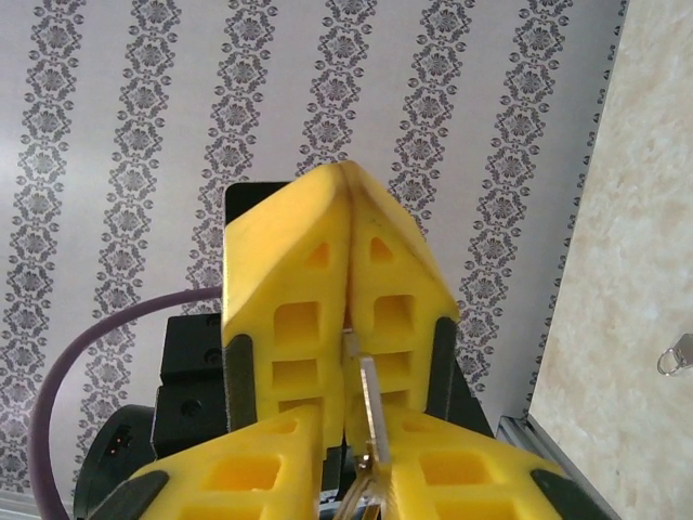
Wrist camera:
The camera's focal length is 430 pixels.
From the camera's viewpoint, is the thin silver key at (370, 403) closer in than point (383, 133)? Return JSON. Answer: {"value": true}
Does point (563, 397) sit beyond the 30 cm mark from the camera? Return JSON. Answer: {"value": true}
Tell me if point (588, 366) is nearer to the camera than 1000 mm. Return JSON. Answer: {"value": true}
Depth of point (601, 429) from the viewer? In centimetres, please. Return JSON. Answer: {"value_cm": 40.6}
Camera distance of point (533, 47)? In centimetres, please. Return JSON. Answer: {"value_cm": 59.1}
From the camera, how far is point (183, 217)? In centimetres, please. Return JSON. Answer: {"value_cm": 62.9}
